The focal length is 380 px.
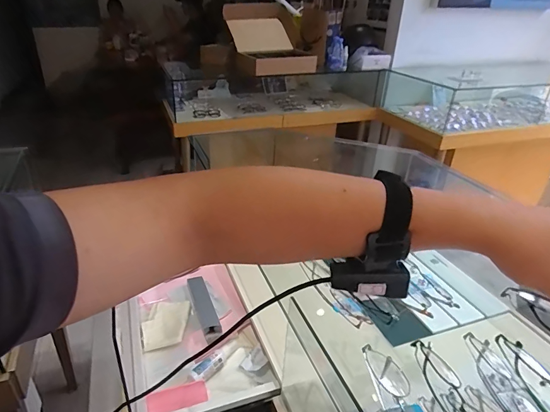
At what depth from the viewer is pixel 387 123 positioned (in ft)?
7.218

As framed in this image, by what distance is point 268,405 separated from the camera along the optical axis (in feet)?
2.093

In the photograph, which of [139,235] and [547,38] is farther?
[547,38]

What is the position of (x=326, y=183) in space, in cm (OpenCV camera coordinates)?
(4.1, -1.8, 30.7)

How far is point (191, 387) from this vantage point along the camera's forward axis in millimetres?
641

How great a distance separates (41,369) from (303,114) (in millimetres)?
1715

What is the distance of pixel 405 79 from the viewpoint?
2.259 meters

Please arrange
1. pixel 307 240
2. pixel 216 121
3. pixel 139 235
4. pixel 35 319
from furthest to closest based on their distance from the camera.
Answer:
1. pixel 216 121
2. pixel 307 240
3. pixel 139 235
4. pixel 35 319

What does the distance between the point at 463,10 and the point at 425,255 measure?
178.5 cm

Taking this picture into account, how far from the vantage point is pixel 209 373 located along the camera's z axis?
691 mm

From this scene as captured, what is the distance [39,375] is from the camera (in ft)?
4.459

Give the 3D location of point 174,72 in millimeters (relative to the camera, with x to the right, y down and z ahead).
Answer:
(-573, -762, 2114)

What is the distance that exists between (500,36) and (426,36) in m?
0.415

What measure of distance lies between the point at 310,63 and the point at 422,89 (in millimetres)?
769

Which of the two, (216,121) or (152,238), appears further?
(216,121)

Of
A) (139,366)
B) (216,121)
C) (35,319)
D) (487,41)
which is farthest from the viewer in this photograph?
(487,41)

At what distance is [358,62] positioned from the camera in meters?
2.093

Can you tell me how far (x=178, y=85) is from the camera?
2.170 meters

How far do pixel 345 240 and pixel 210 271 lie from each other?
67.5 cm

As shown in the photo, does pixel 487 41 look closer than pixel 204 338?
No

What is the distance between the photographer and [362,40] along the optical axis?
221.3 centimetres

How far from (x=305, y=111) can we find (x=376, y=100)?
1.526 feet

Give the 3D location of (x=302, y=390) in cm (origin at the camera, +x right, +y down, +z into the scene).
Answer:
(4.5, 30.7, 63.0)
